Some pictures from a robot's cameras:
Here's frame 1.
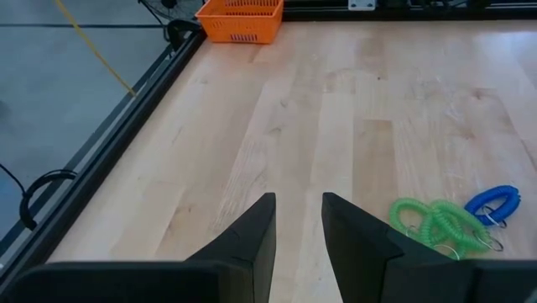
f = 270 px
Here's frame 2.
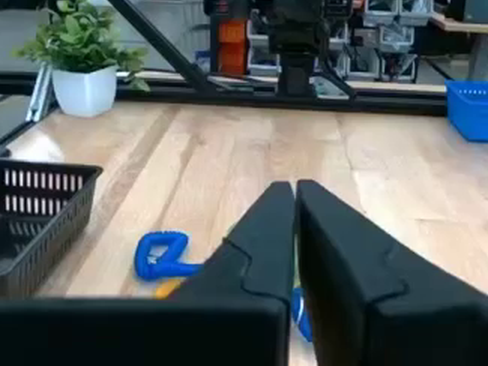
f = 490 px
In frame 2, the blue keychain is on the left.
